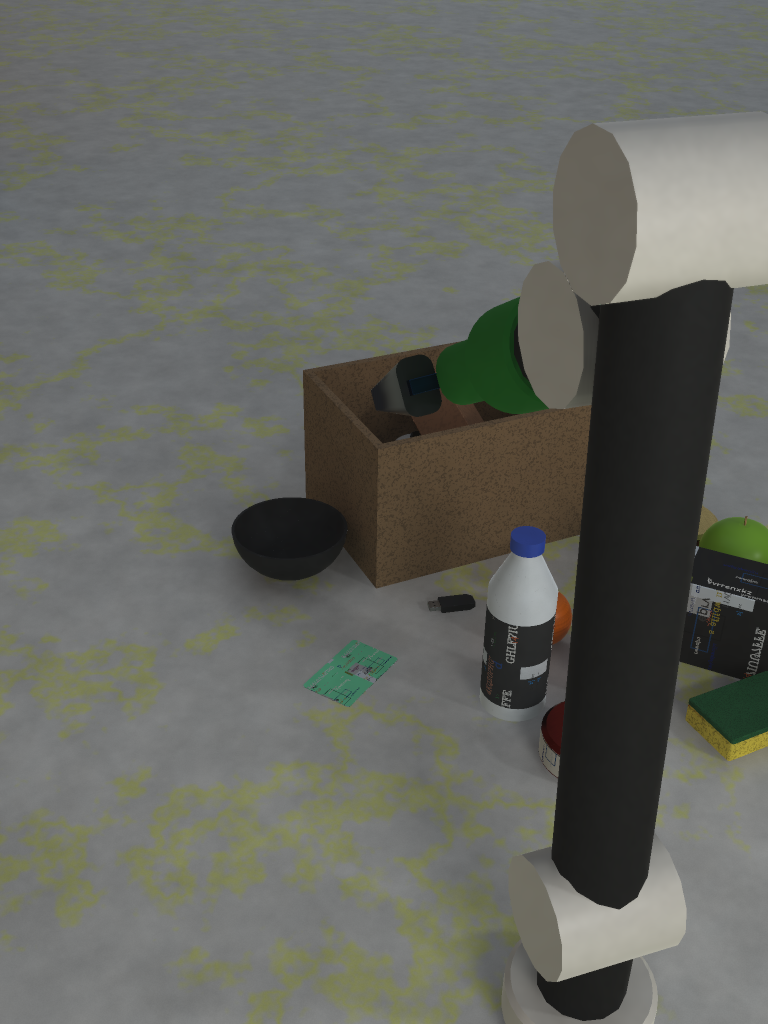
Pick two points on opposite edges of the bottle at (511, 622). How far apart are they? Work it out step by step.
Actual size ≈ 6.0 cm
Edge pixels: (485, 620), (553, 626)
Size in pixels = sqrt((553 - 485)^2 + (626 - 620)^2) = 68 px
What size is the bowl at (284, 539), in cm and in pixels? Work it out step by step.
Actual size ≈ 12.2 cm
Edge pixels: (233, 539), (345, 539)
Size in pixels = 345 - 233 = 112 px
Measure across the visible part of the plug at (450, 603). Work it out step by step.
Actual size ≈ 4.8 cm
Edge pixels: (428, 606), (474, 601)
Size in pixels = sqrt((474 - 428)^2 + (606 - 601)^2) = 46 px
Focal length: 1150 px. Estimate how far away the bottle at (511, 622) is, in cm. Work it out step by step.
Distance = focal length * actual size / size in pixels = 1150 * 6.0 / 68 = 101.5 cm
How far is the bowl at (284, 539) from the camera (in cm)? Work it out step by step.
Distance = focal length * actual size / size in pixels = 1150 * 12.2 / 112 = 125.3 cm
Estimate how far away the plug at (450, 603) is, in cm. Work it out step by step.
Distance = focal length * actual size / size in pixels = 1150 * 4.8 / 46 = 120.0 cm
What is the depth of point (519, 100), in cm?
318.2
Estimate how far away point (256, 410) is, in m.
1.581
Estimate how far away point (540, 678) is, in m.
1.043
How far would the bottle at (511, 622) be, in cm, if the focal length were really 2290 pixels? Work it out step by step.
Distance = focal length * actual size / size in pixels = 2290 * 6.0 / 68 = 202.1 cm
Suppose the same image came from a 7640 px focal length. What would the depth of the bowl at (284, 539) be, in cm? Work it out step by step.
Distance = focal length * actual size / size in pixels = 7640 * 12.2 / 112 = 832.2 cm
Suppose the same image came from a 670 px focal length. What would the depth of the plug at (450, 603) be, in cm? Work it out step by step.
Distance = focal length * actual size / size in pixels = 670 * 4.8 / 46 = 69.9 cm
